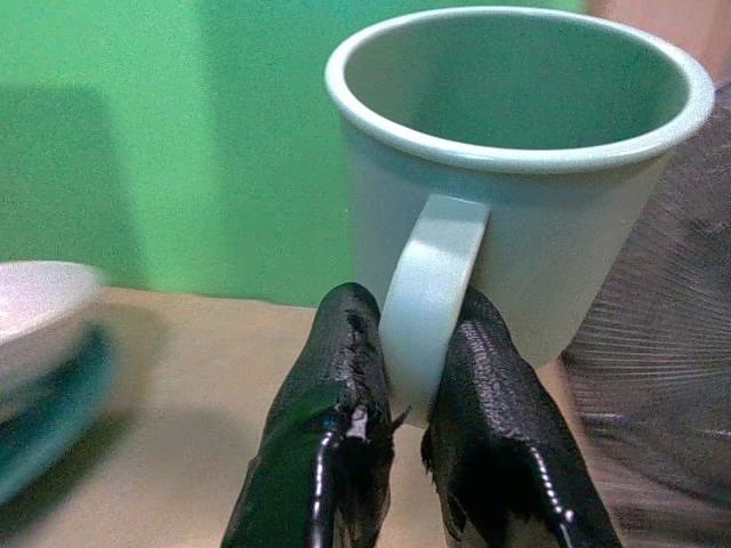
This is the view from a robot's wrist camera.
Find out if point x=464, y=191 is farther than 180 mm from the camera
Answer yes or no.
No
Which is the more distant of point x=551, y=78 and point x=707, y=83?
Point x=551, y=78
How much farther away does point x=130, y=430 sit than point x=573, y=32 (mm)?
148 mm
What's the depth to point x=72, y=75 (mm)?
352 mm
